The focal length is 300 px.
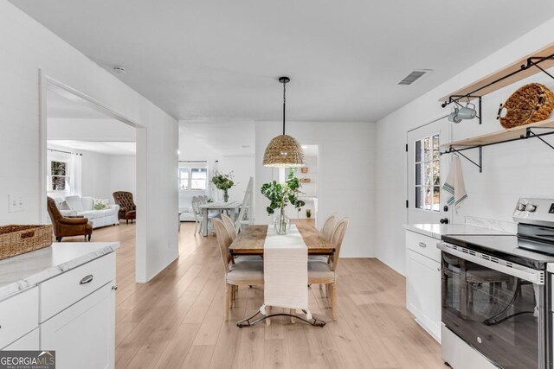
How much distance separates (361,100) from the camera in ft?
13.3

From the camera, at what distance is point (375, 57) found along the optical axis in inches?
105

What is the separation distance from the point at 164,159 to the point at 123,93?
1.39 metres

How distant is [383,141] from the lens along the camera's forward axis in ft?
16.5

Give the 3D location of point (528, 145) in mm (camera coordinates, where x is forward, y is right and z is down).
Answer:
(2211, 1849, -286)

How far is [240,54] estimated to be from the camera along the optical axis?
260 cm

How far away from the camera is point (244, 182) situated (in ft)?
38.7

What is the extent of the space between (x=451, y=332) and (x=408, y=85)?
2.54 meters

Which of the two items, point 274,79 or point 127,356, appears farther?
point 274,79

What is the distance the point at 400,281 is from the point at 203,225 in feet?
16.3

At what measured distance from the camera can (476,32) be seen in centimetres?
221

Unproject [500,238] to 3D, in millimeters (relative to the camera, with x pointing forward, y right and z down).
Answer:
(2068, 1539, 369)

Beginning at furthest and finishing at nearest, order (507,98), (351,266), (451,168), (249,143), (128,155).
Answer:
(128,155), (249,143), (351,266), (451,168), (507,98)

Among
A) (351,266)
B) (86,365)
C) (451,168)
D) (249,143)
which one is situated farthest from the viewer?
(249,143)

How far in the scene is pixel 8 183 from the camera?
1.87 m

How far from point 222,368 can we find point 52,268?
1.37 metres

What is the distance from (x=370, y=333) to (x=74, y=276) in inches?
90.9

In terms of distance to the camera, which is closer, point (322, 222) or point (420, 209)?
point (420, 209)

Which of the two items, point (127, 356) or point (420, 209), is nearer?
point (127, 356)

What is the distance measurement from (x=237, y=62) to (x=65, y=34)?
133cm

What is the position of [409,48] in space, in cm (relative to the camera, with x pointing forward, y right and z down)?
(249, 109, -112)

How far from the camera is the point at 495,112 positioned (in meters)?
2.54

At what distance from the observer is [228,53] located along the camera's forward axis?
8.48 feet
